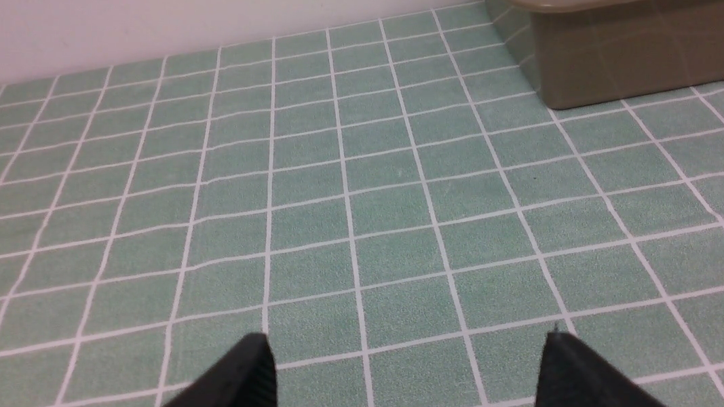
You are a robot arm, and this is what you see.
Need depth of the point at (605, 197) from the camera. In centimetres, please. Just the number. 34.9
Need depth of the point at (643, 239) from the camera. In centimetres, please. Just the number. 31.9
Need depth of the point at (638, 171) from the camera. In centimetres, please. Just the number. 36.1
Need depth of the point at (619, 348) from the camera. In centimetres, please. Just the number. 27.3
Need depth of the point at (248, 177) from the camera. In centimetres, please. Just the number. 41.4
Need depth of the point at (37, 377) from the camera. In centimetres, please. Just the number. 31.1
